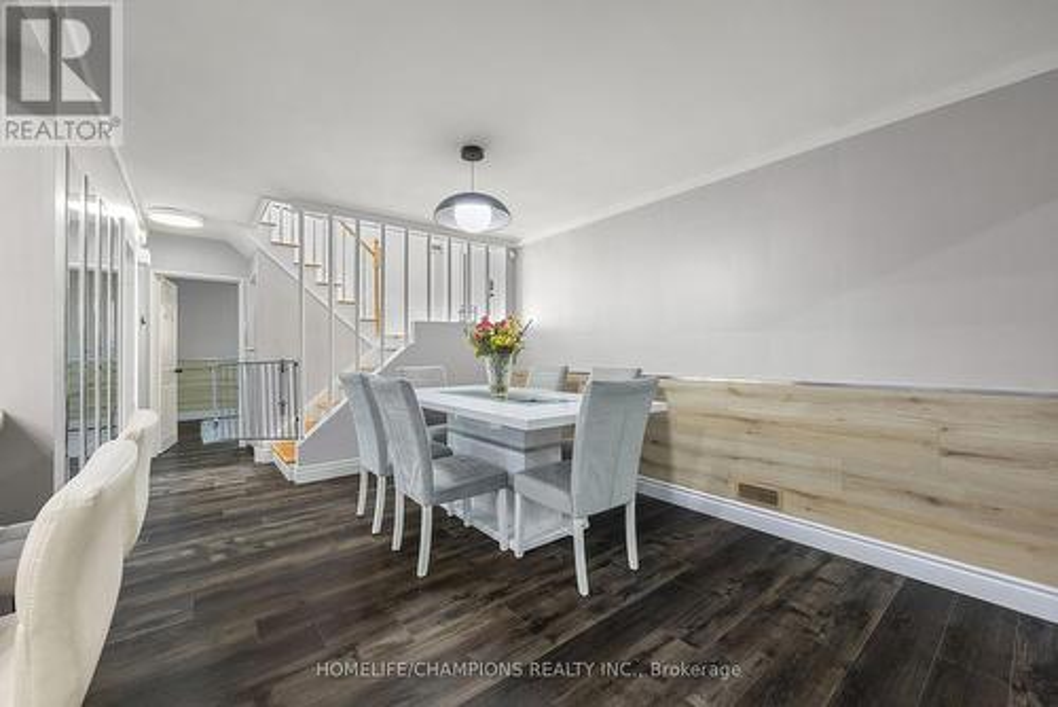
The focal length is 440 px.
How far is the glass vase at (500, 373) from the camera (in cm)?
291.2
